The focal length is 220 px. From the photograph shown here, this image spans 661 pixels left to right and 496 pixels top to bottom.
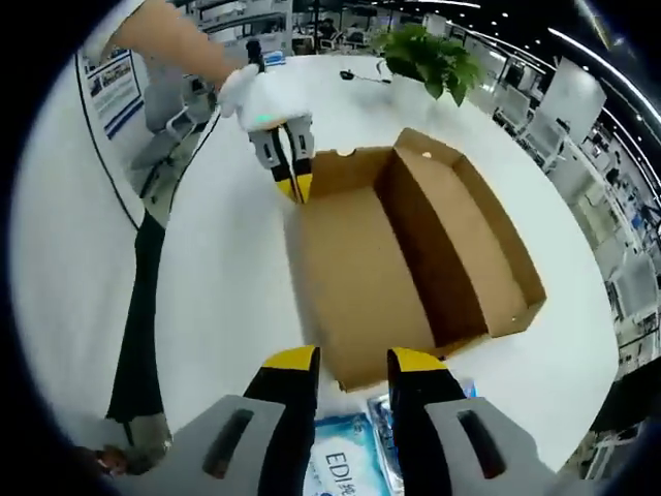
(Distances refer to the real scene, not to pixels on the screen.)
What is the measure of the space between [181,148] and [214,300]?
7.218 feet

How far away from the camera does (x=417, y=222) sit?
0.929ft

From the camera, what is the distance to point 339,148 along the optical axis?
1.430 feet

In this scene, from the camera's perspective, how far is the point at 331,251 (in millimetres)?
304

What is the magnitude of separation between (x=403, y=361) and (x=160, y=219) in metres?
1.830

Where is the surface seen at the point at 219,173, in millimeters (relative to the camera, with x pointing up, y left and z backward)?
(165, 262, -375)

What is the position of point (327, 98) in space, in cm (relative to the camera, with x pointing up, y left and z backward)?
(50.7, 6.0, -58.7)

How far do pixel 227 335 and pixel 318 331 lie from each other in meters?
0.120

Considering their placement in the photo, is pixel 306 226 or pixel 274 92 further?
pixel 306 226

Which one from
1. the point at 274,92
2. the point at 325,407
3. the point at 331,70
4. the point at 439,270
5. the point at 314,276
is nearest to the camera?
the point at 274,92

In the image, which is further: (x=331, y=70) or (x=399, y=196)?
(x=331, y=70)

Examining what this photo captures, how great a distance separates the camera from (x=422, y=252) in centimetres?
28.1

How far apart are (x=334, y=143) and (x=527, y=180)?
621 mm

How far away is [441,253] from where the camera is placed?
9.65 inches

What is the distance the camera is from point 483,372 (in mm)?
233

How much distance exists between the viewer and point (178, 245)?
0.288 meters

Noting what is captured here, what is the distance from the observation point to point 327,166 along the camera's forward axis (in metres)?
0.301
